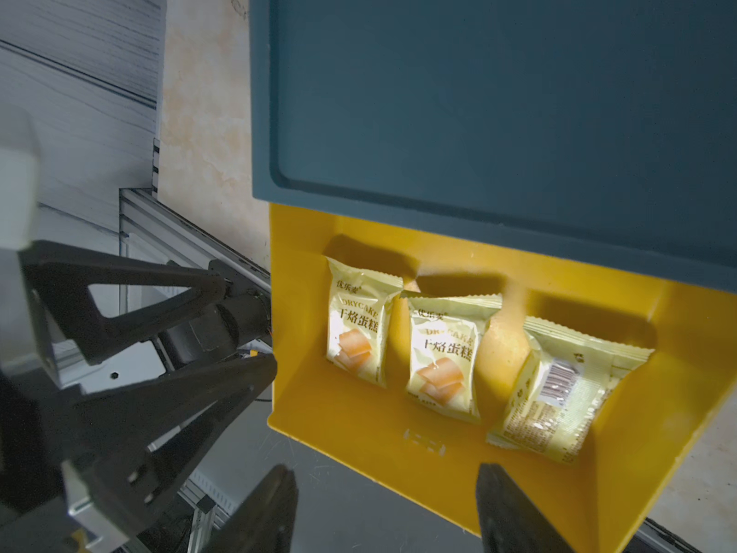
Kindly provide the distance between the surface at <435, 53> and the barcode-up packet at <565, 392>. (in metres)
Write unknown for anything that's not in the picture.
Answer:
0.157 meters
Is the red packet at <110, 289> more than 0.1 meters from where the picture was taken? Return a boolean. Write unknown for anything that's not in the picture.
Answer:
unknown
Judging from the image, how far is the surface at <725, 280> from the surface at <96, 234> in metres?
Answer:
0.690 meters
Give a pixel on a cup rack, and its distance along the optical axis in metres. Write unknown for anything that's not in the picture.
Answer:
unknown
